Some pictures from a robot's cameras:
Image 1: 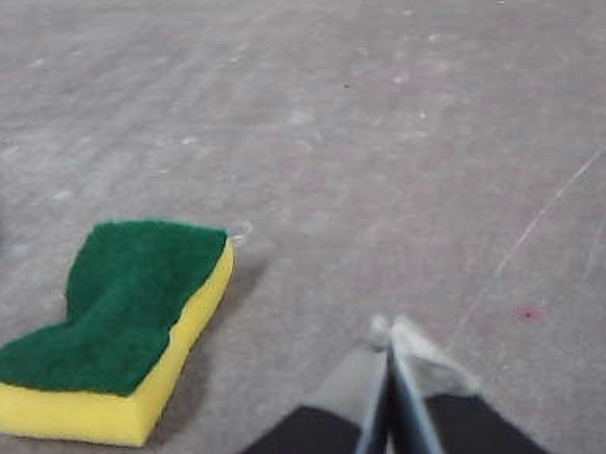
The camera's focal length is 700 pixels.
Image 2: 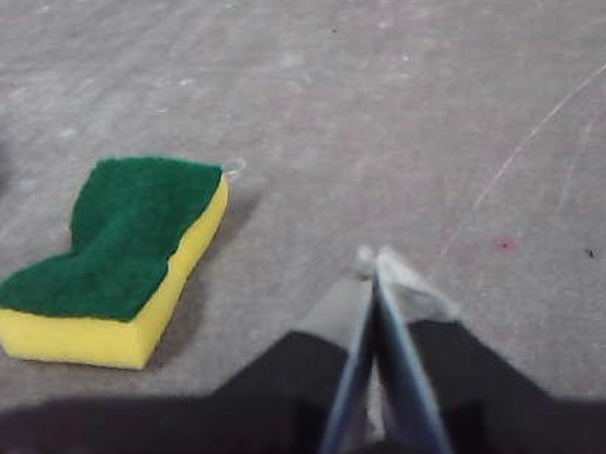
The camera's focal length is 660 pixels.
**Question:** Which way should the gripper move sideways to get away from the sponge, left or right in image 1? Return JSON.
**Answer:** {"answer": "right"}

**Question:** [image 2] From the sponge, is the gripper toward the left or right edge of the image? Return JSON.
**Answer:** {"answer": "right"}

